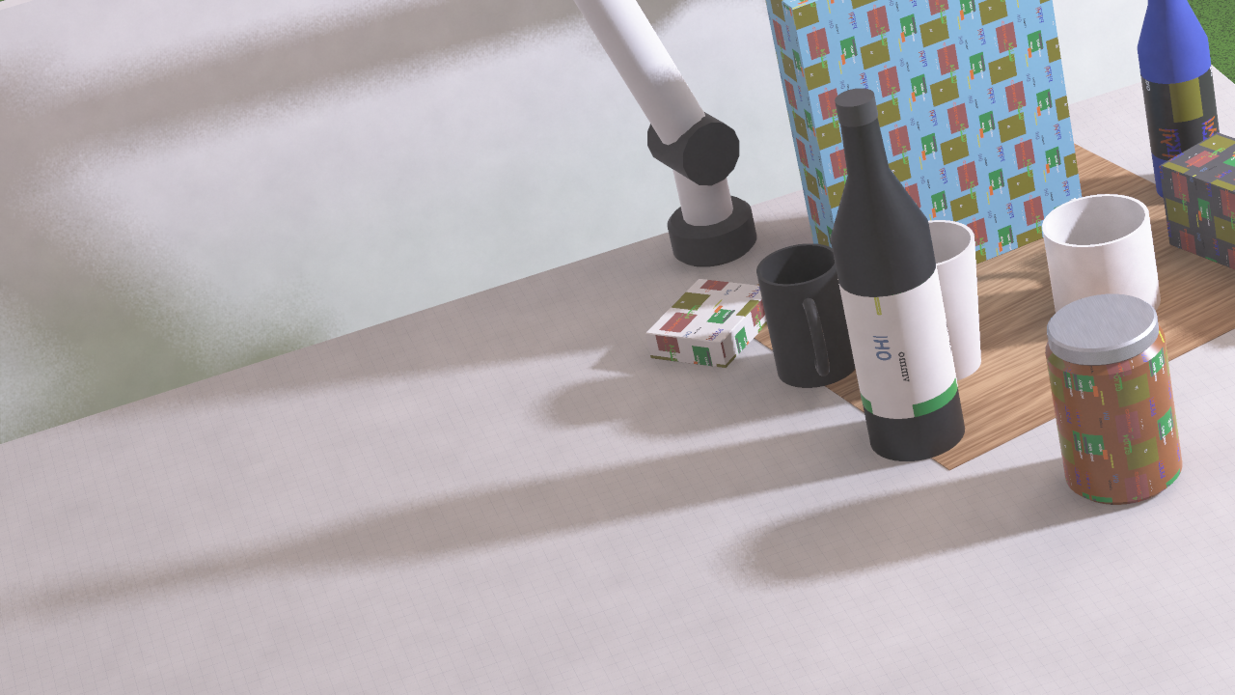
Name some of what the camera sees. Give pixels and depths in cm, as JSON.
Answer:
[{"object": "box", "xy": [708, 323], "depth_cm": 272.0}, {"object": "jar", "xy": [1112, 399], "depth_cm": 235.8}]

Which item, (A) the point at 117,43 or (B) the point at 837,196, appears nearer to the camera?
(B) the point at 837,196

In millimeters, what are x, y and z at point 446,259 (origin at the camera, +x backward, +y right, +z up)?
(-3066, -163, 84)

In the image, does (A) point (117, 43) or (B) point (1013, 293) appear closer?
(B) point (1013, 293)

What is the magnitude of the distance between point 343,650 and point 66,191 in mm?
672

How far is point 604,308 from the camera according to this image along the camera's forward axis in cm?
283.7

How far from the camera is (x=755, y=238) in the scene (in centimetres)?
287.8

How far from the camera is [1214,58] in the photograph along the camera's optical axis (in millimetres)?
4830

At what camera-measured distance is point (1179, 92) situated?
273.3cm

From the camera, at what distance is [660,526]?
2514mm

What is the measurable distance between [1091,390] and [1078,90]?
0.870 m

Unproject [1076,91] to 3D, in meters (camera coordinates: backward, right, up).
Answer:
(-3.173, 0.452, 0.252)

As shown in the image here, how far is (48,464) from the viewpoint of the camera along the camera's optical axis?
9.182 feet

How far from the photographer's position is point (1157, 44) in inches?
107.10

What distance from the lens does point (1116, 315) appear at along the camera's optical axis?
2378 millimetres

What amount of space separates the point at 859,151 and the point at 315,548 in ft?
1.819

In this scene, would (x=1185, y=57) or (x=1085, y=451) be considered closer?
(x=1085, y=451)

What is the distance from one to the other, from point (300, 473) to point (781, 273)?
43.5 cm
